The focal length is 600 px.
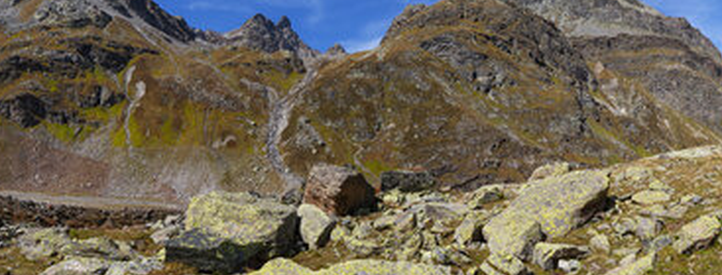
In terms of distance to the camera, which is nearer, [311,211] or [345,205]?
[311,211]

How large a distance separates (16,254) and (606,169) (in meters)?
39.5

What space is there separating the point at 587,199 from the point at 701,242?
8.03m

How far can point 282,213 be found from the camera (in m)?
35.9

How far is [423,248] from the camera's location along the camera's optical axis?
32.3 metres

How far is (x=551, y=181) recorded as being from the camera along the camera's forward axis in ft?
112

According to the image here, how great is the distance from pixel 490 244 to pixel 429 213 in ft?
32.6

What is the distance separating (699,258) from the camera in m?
22.6

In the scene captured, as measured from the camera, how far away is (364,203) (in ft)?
165

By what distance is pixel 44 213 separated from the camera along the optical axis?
235ft

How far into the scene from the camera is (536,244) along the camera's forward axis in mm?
28560

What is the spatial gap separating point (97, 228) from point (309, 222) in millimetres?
30152

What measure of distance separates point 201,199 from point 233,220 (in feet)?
12.6

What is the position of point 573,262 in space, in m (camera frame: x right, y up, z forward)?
(7.55, -4.79, 26.40)

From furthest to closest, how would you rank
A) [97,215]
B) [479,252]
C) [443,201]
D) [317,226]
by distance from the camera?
[97,215], [443,201], [317,226], [479,252]

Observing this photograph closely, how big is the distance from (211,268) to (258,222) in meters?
3.79

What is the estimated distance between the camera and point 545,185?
3399 cm

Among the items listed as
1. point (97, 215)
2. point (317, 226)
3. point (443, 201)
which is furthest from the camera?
point (97, 215)

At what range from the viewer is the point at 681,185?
1358 inches

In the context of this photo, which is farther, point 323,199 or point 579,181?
point 323,199

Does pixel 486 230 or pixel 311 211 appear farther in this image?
pixel 311 211

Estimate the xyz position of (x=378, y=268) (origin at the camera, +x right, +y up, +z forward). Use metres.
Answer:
(0.25, -4.62, 22.22)

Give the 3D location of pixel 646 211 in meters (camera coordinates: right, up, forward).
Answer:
(11.57, -3.14, 30.45)
